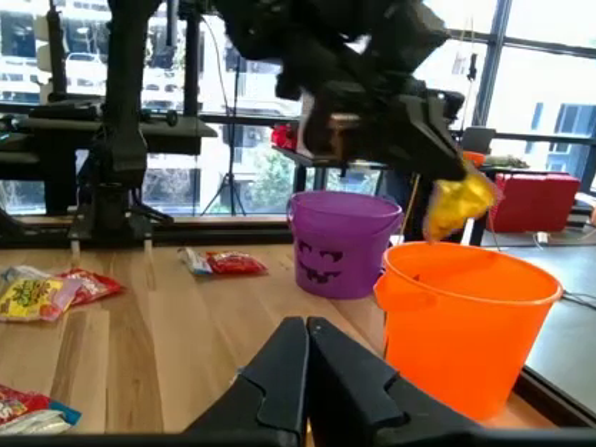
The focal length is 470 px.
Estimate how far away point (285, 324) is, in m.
0.101
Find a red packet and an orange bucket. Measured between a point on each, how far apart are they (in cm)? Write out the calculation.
Red packet: at (100, 286), depth ~ 57.0 cm
Orange bucket: at (459, 307), depth ~ 34.2 cm
Gap across the image ~ 34.5 cm
Depth gap = 57.0 - 34.2 = 22.8 cm
Total distance = sqrt(gap across the image**2 + depth gap**2) = sqrt(34.5**2 + 22.8**2) = 41.4 cm
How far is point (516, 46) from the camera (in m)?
3.956
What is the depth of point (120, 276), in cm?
62.2
